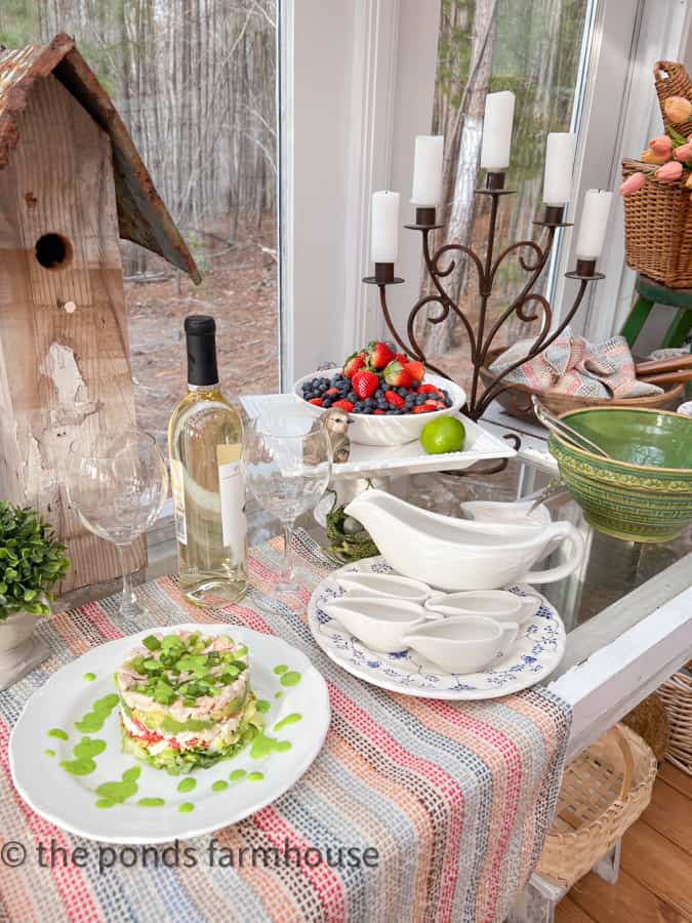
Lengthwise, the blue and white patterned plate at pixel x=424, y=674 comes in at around 9.2 in.
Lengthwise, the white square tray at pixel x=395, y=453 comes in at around 12.7 in.
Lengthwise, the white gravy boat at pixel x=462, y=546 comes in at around 9.3 in.
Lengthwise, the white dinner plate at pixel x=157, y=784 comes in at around 10.5 in.
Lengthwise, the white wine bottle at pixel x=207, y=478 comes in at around 11.5 in.
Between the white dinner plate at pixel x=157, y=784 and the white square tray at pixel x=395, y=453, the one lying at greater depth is the white square tray.
